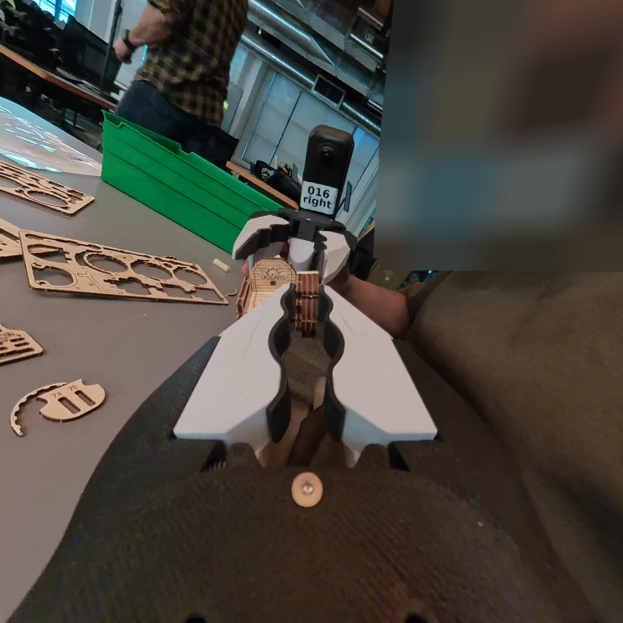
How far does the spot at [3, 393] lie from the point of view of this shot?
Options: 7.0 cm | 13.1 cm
13.1 cm
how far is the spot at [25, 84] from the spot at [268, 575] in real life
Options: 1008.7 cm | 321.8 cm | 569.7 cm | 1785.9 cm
321.8 cm
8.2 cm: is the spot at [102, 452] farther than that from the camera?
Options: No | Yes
Yes
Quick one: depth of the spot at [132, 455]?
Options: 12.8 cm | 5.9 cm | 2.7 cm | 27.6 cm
5.9 cm
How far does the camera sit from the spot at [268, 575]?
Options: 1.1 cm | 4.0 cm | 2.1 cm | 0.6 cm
4.0 cm
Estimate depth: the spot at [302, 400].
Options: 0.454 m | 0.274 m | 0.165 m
0.274 m
